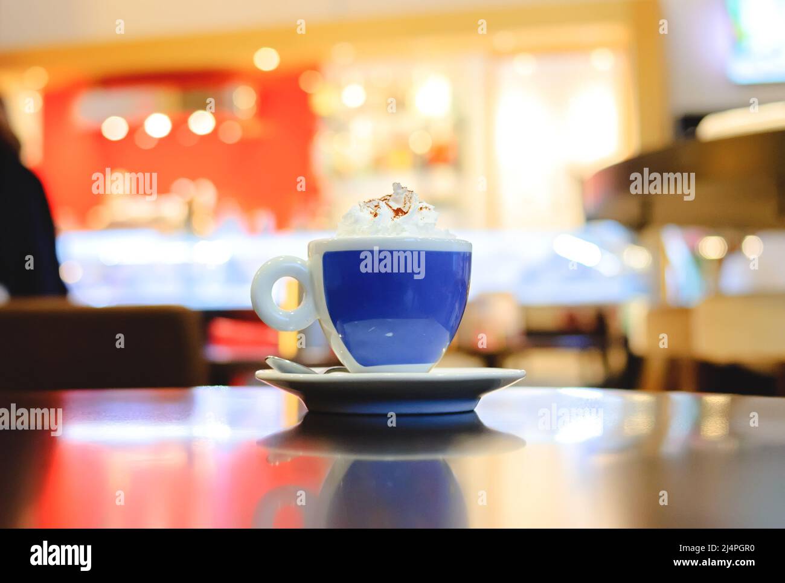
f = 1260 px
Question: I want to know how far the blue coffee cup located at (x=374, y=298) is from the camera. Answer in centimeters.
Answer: 63.4

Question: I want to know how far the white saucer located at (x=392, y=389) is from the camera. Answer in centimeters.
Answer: 58.2

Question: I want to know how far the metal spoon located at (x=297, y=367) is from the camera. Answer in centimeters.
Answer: 64.5

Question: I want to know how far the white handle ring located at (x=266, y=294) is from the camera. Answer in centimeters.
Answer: 65.1

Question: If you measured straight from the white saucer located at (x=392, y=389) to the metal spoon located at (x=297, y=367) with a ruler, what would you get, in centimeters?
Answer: 8.0

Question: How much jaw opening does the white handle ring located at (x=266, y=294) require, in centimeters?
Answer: 3.3

